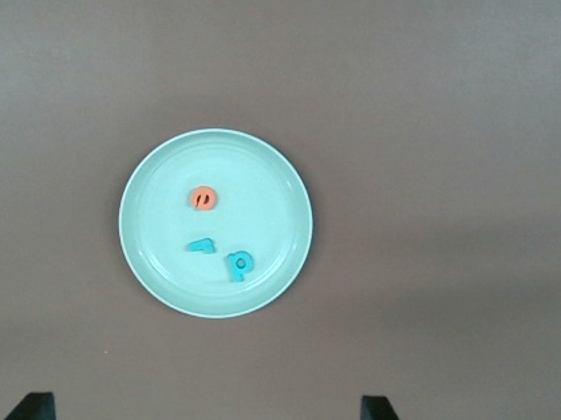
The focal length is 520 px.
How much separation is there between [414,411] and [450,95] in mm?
358

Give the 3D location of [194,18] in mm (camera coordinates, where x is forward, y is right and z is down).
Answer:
(521, -87, -194)

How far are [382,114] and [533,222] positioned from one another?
206 millimetres

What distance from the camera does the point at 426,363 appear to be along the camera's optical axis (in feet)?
1.96

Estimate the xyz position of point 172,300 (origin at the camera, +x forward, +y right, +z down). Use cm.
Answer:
(54.3, -11.6, 9.6)

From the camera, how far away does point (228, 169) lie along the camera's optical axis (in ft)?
1.78

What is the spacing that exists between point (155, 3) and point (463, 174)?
36.7 centimetres

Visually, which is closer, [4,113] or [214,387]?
[4,113]

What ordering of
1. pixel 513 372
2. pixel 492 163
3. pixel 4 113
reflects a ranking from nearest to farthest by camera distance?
pixel 4 113, pixel 492 163, pixel 513 372

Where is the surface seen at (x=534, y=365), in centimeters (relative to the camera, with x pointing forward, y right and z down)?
(60.7, 29.1, 17.9)

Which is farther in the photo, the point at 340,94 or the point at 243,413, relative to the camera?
the point at 243,413

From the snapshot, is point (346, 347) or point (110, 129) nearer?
point (110, 129)

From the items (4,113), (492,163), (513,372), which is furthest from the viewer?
(513,372)

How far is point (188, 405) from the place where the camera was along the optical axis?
1.928 ft

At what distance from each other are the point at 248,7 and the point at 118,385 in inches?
17.23

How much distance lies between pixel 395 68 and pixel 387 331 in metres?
0.28

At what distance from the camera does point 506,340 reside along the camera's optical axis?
0.60m

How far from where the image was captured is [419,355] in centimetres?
59.6

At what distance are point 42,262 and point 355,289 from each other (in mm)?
346

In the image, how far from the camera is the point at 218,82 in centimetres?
53.3

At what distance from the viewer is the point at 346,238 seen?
0.57m

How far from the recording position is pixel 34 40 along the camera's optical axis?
1.683 ft

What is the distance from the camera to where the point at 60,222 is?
0.54m
